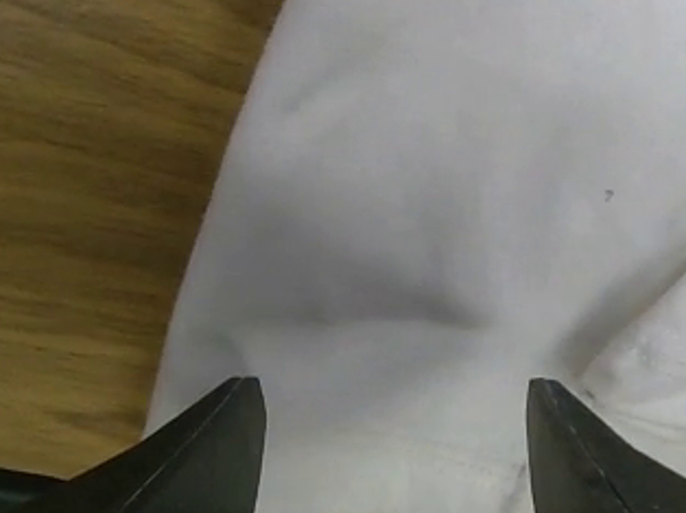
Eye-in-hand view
Pixel (36, 420) is how far from the camera? Reply in plain English.
Looks like 0.171 meters.
Which of pixel (462, 426) and pixel (411, 97) is at the front, depth-wise? Reply in plain English.
Pixel (411, 97) is in front.
Quick check: how far is pixel (156, 276) from pixel (36, 420)? Reply in plain English.
My estimate is 0.042 meters.
How much distance separates the camera from pixel (492, 398)? Reply in plain English.
The depth is 0.175 meters.
